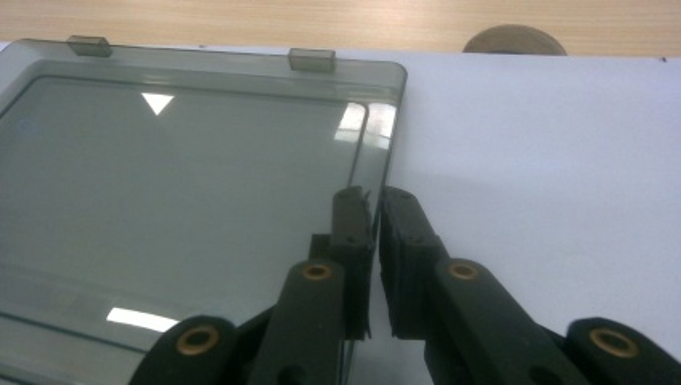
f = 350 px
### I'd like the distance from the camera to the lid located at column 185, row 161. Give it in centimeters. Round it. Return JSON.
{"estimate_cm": 14}

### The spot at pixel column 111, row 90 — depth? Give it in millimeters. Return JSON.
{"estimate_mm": 174}

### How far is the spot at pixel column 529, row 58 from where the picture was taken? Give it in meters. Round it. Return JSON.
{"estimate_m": 0.15}

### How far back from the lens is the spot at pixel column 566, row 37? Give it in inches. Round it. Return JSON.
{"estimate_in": 7}

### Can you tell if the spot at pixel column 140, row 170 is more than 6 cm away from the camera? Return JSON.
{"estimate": true}

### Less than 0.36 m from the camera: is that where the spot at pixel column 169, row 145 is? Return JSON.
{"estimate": true}

